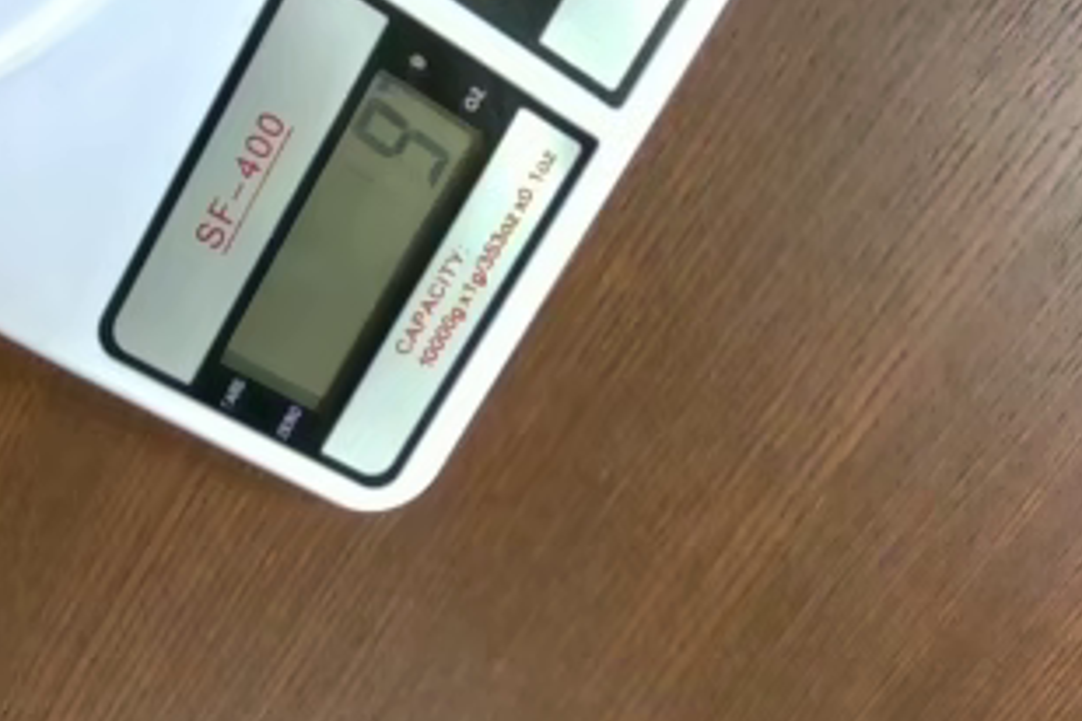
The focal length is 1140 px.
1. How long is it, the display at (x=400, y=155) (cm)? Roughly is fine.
about 5 centimeters
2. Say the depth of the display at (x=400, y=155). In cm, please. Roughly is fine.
about 18 centimeters
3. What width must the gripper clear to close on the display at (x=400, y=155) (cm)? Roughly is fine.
about 2 centimeters
